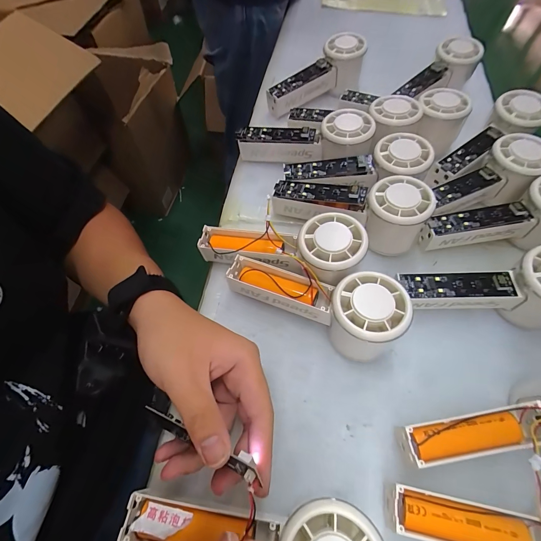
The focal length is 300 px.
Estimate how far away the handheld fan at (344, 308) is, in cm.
26.7
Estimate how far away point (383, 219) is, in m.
0.282
